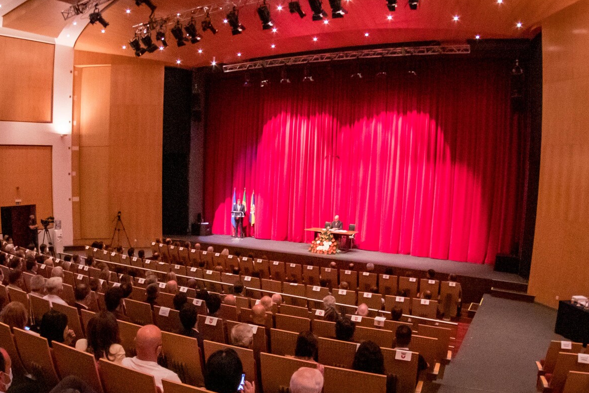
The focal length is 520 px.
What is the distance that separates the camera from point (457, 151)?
15.0m

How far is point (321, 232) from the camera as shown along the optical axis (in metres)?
15.1

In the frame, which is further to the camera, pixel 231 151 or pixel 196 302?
pixel 231 151

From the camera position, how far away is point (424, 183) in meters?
15.3

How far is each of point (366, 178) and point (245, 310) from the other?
36.1ft

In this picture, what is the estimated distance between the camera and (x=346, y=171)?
16733mm

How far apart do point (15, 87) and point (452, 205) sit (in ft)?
41.8

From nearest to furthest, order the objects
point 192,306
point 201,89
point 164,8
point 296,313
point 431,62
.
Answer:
point 192,306, point 296,313, point 164,8, point 431,62, point 201,89

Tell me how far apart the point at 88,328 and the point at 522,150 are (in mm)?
12624

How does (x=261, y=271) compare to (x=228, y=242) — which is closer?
(x=261, y=271)

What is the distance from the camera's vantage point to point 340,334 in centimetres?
488

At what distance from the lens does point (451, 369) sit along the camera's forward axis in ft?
21.8

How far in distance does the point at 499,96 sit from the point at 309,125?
5633mm

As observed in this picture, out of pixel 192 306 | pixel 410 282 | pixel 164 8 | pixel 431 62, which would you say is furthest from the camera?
pixel 431 62

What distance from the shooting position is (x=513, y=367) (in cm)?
688

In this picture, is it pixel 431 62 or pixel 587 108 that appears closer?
pixel 587 108

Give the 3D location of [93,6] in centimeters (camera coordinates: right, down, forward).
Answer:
(-451, -414, 1204)

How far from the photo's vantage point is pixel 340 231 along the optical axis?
50.0 feet

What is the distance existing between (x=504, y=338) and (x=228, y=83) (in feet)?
43.0

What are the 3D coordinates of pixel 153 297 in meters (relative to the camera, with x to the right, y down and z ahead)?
(-1.66, 1.20, 5.96)

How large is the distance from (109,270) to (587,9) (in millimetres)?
9541

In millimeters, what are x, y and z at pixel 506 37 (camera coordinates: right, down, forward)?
(4811, -3528, 13011)

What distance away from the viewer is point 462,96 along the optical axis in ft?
49.0
